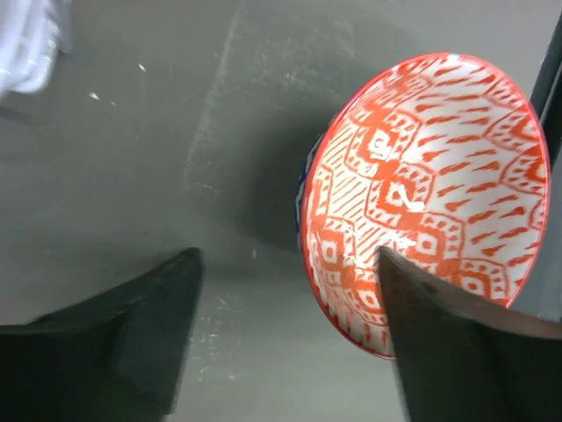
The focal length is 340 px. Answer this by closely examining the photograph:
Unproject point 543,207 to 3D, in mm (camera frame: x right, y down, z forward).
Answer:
(113, -2, 148)

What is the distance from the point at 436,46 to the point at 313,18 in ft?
0.241

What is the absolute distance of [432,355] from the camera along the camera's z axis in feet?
0.290

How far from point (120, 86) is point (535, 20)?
237 mm

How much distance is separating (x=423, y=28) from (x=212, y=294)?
0.172 meters

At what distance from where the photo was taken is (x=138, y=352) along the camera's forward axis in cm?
8.7

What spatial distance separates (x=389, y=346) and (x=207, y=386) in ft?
0.299

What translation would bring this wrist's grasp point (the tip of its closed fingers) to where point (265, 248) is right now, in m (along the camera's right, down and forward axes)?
(-0.011, -0.001, 0.017)

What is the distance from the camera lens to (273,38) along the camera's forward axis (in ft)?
0.496

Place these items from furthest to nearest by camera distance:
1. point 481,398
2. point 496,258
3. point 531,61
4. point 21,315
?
1. point 531,61
2. point 496,258
3. point 21,315
4. point 481,398

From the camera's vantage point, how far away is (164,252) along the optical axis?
149 millimetres

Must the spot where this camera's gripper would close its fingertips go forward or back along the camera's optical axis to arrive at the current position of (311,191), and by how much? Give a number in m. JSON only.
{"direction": "back", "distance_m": 0.041}

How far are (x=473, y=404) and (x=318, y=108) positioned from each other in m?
0.131

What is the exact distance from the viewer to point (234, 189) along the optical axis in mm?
156

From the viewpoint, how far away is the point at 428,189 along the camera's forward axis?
17.6cm

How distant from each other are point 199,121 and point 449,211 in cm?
13.0

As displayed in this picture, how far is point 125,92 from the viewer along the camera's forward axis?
0.134 m

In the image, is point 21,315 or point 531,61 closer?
point 21,315

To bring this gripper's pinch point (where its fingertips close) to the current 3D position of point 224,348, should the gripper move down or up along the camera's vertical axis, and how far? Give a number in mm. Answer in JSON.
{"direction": "down", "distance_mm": 47}

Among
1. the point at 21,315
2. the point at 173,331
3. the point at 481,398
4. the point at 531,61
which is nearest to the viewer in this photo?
the point at 481,398

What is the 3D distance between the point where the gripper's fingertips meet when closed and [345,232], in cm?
3.5

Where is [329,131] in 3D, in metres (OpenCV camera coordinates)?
(0.014, -0.025, 0.107)

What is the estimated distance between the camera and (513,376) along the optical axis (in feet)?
0.186

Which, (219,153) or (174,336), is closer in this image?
(174,336)

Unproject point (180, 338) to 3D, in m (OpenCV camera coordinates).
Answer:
(-0.037, 0.044, 0.119)

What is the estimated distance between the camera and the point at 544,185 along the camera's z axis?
0.146 metres
